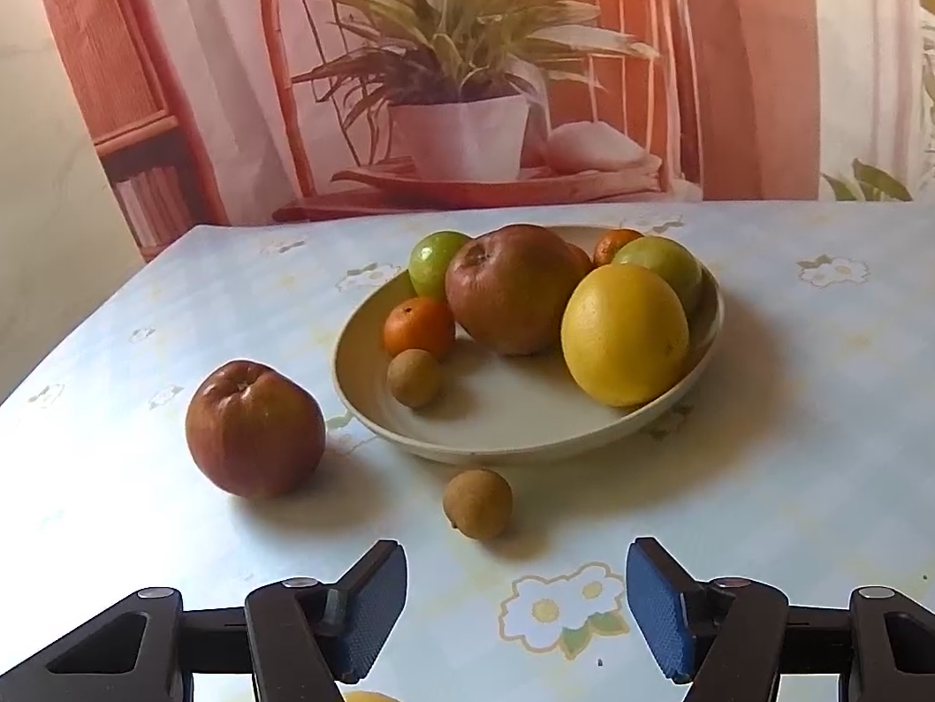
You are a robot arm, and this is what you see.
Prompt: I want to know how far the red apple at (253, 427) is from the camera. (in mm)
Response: 265

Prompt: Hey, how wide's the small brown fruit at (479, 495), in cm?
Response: 2.6

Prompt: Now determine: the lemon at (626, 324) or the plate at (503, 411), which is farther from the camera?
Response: plate

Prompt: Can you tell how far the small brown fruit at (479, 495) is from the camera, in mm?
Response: 248

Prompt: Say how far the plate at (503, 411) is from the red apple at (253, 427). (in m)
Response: 0.113

